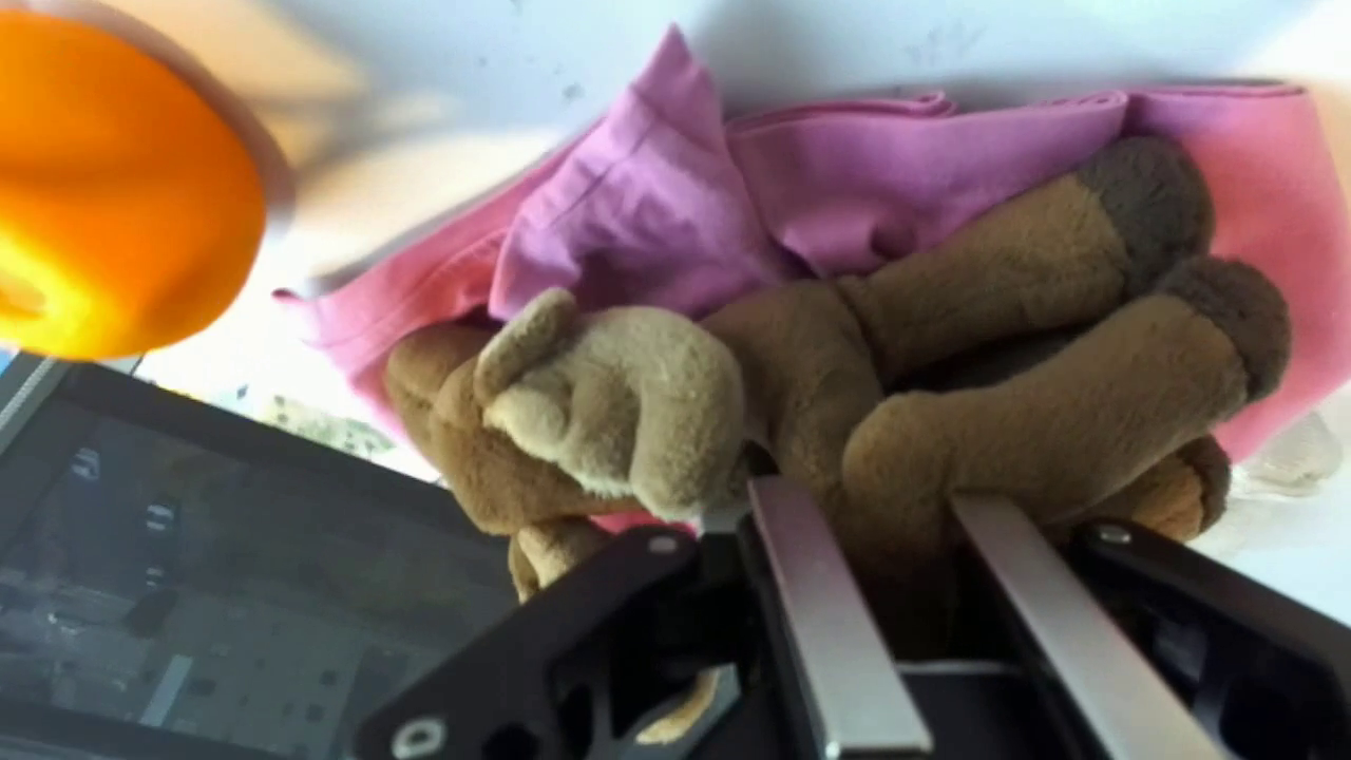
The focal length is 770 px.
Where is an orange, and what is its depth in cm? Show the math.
Position in the image: (117, 190)
Opposite edges: (132, 46), (132, 355)
Size in pixels = 355 − 46 = 309 px
Real size ≈ 6.6 cm
Distance from the camera = focal length × real size ÷ size in pixels = 770 × 6.6 ÷ 309 = 16.4 cm
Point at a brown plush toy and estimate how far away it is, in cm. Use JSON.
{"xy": [802, 371], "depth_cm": 14.6}
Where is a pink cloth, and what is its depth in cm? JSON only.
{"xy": [887, 158], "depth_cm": 15.7}
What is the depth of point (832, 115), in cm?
15.7
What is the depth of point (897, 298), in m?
0.154
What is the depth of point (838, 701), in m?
0.077
